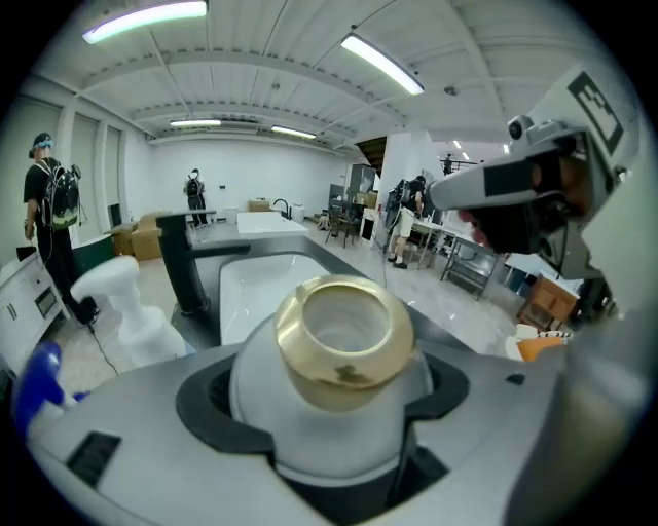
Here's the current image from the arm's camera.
Query: Find a bottle and give the pixel.
Result: <344, 338>
